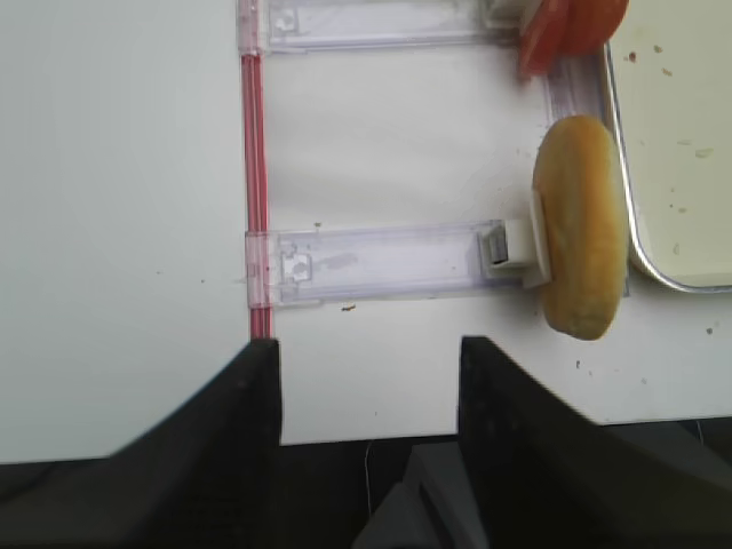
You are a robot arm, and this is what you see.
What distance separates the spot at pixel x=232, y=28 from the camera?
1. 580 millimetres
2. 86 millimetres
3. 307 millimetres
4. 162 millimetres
3. 307 millimetres
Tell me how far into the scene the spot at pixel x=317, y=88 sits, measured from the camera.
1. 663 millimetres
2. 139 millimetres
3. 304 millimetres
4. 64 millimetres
3. 304 millimetres
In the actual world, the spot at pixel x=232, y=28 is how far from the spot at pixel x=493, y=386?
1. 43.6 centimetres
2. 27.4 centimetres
2. 27.4 centimetres
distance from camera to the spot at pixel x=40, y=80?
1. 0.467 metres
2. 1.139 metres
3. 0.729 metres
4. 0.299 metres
4. 0.299 metres
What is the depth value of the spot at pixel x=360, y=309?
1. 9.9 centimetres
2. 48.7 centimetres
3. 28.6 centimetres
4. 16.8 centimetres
3. 28.6 centimetres
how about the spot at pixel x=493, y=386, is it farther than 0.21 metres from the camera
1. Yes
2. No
2. No
